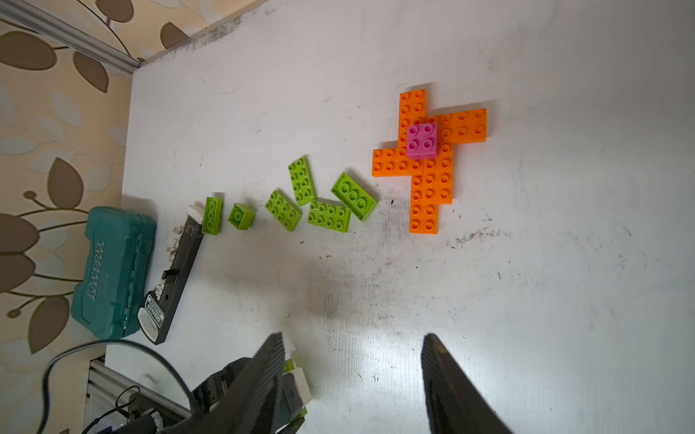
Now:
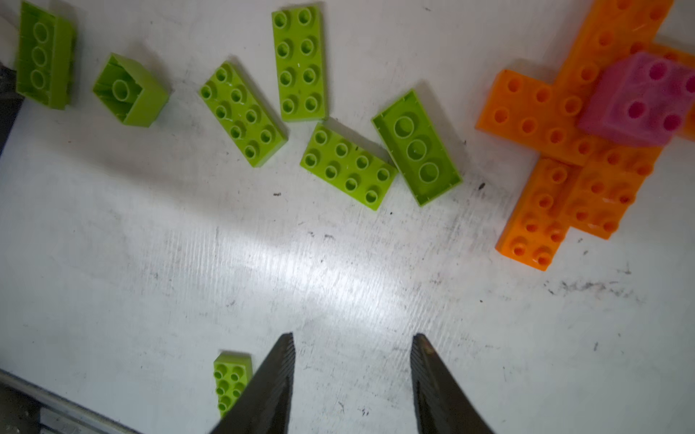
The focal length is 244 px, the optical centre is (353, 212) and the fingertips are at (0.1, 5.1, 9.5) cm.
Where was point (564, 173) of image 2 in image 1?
[417, 180]
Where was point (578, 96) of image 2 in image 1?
[402, 147]
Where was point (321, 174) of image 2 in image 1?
[315, 222]
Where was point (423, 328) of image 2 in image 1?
[391, 297]
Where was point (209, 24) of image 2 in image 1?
[267, 179]
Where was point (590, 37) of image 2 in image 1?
[402, 124]
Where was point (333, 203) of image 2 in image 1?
[327, 237]
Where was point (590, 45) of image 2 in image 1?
[403, 127]
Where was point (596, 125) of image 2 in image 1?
[408, 156]
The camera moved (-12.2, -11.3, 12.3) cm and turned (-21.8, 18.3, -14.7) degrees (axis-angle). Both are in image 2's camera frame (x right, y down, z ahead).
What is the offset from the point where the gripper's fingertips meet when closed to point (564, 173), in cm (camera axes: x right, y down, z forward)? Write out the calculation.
Same point in image 1: (417, 180)
Lens distortion: small
Corrected for the turn = (417, 180) rotated by (21.8, -18.3, 14.7) degrees = (360, 89)
Shift in x = 360 - 564 = -204 px
Pixels from centre = 360 - 353 = 7 px
Depth = (focal length · move right - pixels from centre · move ahead) / shift = (244 · (-12.2) - 7 · 12.3) / (-204) = (-2976.8 - 86.1) / (-204) = -3062.9 / (-204) = 15.0 cm
Right of the camera ≈ 13.0 cm
Down from the camera ≈ -2.2 cm
Offset = (right, down, depth) - fingertips = (13.0, -2.2, 15.0) - (0.1, 5.1, 9.5) = (12.9, -7.3, 5.5) cm
Would the fingertips close on that exact spot? no
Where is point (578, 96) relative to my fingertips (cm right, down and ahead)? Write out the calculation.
Same point in image 1: (402, 147)
Lens distortion: small
Corrected for the turn = (402, 147) rotated by (21.8, -18.3, 14.7) degrees = (356, 42)
Shift in x = 356 - 578 = -222 px
Pixels from centre = 356 - 353 = 3 px
Depth = (focal length · move right - pixels from centre · move ahead) / shift = (244 · (-12.2) - 3 · 12.3) / (-222) = (-2976.8 - 36.9) / (-222) = -3013.7 / (-222) = 13.6 cm
Right of the camera ≈ 12.6 cm
Down from the camera ≈ -6.1 cm
Offset = (right, down, depth) - fingertips = (12.6, -6.1, 13.6) - (0.1, 5.1, 9.5) = (12.5, -11.2, 4.1) cm
Would the fingertips close on that exact spot? no
